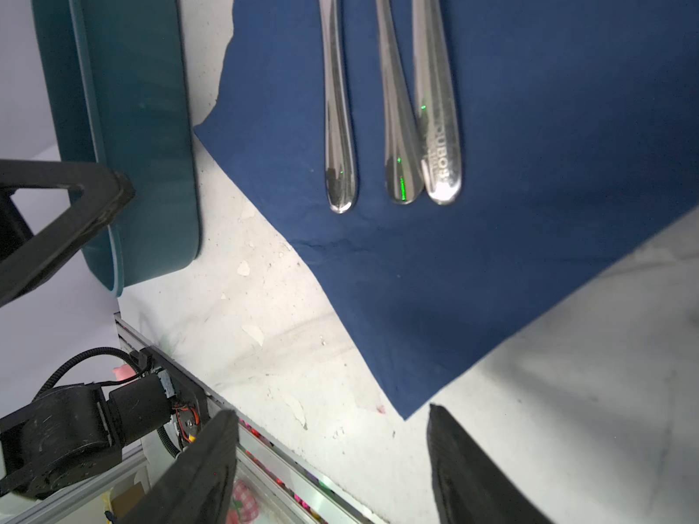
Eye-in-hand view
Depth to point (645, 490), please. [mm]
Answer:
93
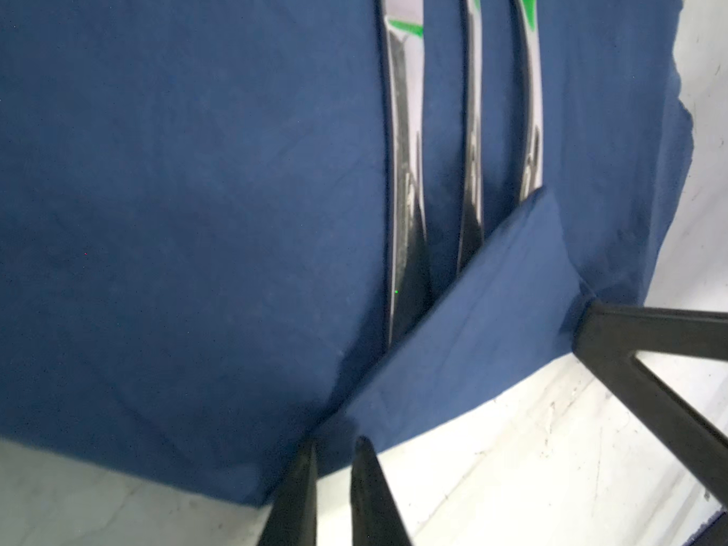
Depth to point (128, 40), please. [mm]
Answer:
61
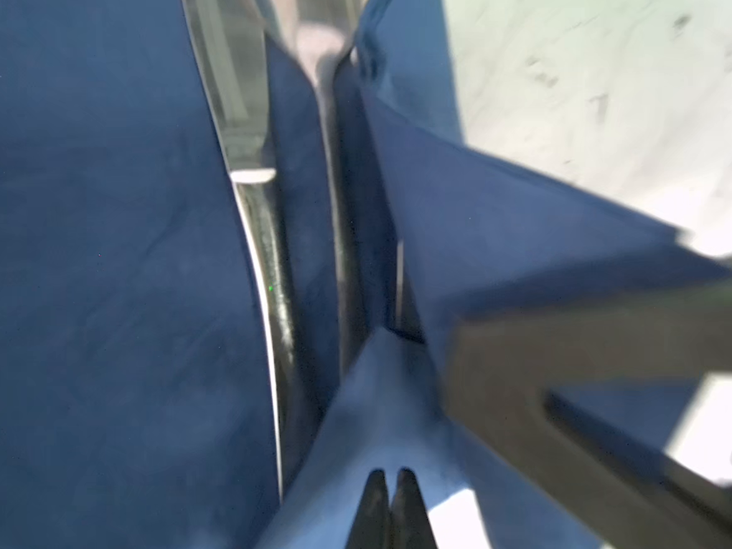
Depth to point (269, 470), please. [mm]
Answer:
114
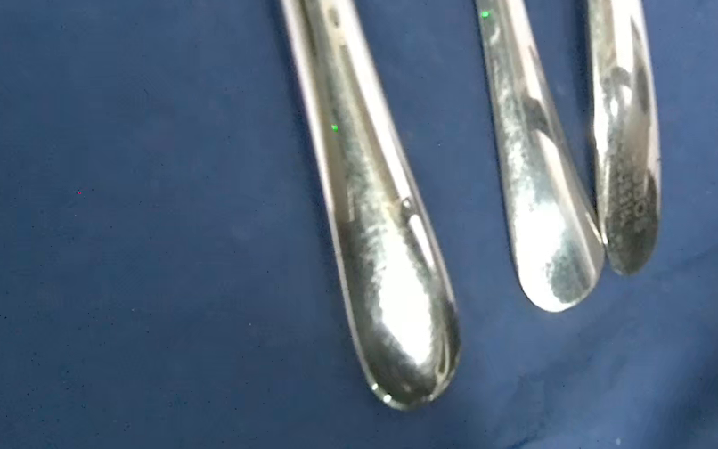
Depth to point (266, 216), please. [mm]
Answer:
88
